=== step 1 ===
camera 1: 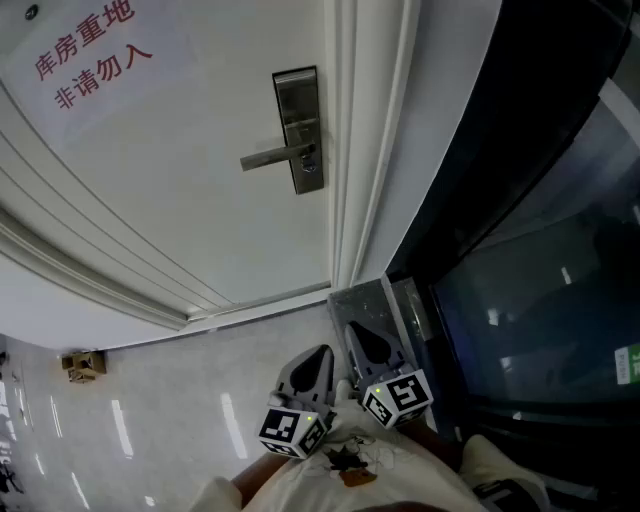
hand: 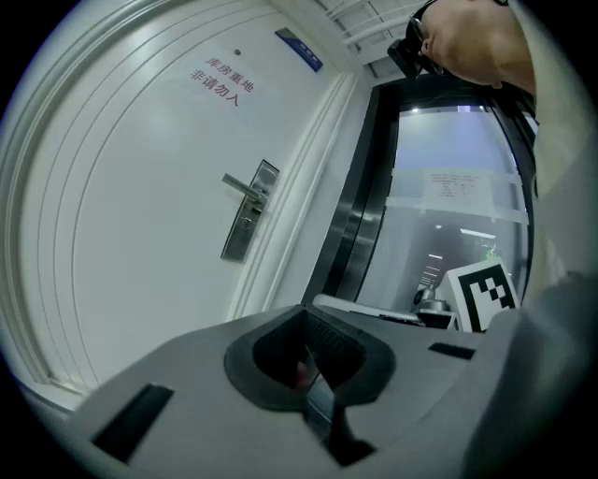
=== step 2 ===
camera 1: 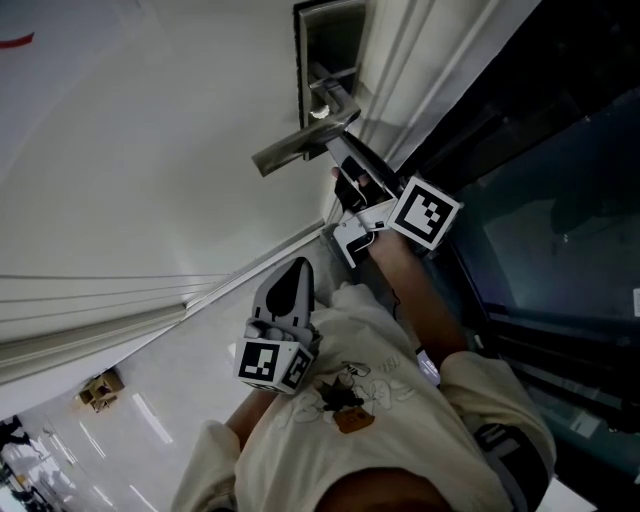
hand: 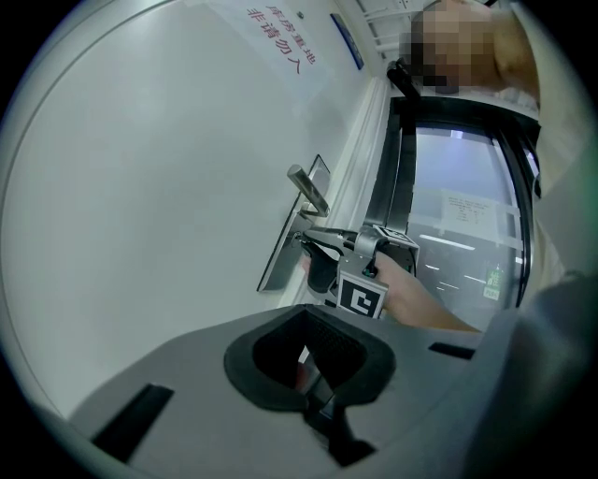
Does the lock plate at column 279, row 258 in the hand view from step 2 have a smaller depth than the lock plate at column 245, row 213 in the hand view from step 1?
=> Yes.
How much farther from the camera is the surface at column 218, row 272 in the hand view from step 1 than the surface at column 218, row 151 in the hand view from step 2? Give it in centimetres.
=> 22.6 centimeters.
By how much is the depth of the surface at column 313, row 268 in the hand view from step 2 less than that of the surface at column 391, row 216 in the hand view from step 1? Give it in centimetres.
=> 37.5 centimeters.
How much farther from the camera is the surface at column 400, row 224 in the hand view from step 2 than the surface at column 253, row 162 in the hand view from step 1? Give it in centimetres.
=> 22.2 centimeters.
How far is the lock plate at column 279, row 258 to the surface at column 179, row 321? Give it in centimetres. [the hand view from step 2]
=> 21.0 centimeters.
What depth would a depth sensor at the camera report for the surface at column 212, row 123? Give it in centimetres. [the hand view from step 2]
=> 13.9 centimeters.
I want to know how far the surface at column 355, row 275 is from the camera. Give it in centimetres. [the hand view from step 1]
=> 61.1 centimeters.
